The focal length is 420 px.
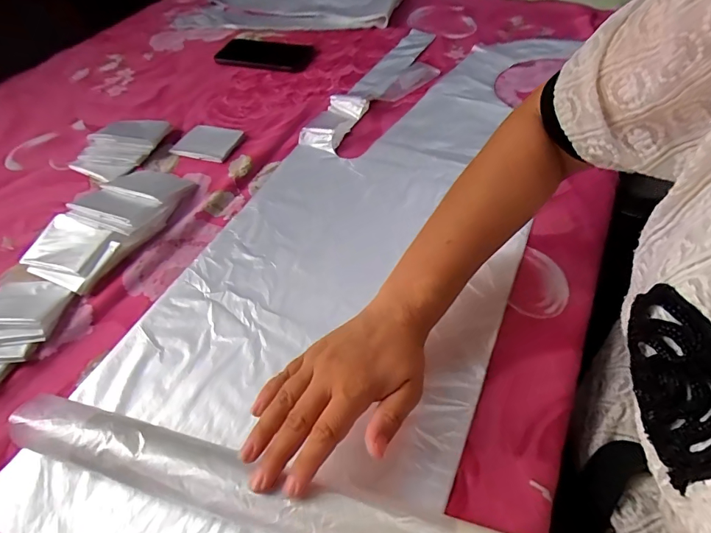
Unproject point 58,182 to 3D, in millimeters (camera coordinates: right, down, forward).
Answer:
(-377, -107, 533)

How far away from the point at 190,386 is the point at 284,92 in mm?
471

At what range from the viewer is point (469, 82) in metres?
0.62

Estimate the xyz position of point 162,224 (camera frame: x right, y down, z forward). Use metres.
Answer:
(-0.212, -0.046, 0.460)

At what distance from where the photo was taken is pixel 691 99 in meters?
0.24

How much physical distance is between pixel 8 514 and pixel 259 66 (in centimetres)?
65.8

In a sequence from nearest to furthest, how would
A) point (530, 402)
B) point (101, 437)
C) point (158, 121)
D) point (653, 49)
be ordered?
point (653, 49), point (101, 437), point (530, 402), point (158, 121)

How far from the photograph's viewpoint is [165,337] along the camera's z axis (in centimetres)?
37.9

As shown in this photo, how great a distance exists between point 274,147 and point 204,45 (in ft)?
1.20

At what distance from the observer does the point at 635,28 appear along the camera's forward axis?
0.837ft

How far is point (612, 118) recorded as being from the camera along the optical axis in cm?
27.7

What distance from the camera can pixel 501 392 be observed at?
0.33 meters

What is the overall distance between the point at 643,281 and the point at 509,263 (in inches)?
4.70

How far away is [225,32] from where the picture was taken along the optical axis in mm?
792

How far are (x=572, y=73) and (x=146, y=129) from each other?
20.33 inches

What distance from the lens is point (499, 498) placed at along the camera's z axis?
29.0 centimetres

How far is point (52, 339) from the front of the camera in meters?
0.38

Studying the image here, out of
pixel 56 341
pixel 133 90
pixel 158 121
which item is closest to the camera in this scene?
pixel 56 341

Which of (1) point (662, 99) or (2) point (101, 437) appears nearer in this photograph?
(1) point (662, 99)

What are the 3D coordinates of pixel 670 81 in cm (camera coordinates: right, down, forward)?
(17.7, -10.4, 23.6)

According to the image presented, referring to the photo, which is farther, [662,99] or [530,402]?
[530,402]

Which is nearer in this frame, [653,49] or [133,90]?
[653,49]

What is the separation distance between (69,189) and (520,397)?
552 millimetres
